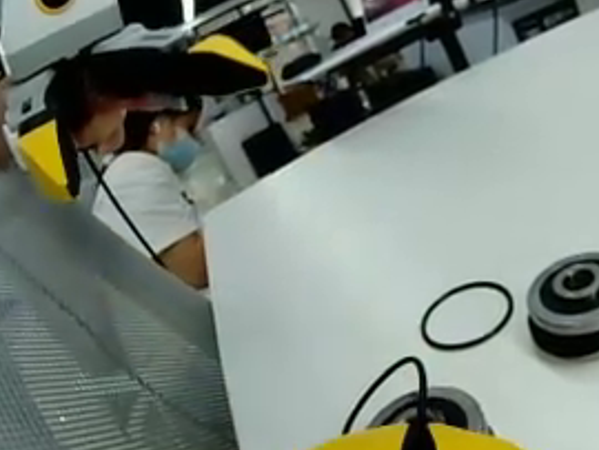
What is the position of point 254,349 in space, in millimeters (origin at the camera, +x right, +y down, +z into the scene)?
(-29, 73, 272)

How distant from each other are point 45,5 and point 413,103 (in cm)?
55.5

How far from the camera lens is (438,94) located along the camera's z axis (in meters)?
0.64

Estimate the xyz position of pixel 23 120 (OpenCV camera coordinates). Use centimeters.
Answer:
(-14.2, -4.7, 20.1)

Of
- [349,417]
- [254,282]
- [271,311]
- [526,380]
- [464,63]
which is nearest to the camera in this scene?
[526,380]

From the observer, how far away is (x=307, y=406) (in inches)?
8.00

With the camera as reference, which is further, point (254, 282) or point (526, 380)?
point (254, 282)

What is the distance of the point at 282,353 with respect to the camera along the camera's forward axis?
0.25m

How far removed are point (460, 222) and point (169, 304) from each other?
21.4 centimetres

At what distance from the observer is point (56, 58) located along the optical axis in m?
0.24

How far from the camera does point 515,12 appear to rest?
6.069 feet

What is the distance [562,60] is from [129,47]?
0.52 meters

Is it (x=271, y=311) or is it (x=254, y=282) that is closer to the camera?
(x=271, y=311)

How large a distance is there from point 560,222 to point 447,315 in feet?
0.27

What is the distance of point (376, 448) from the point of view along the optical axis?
3.60 inches

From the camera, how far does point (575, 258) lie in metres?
0.16

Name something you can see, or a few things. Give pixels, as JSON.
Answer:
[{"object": "loose rubber ring", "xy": [466, 315]}]

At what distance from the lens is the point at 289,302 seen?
0.30 m
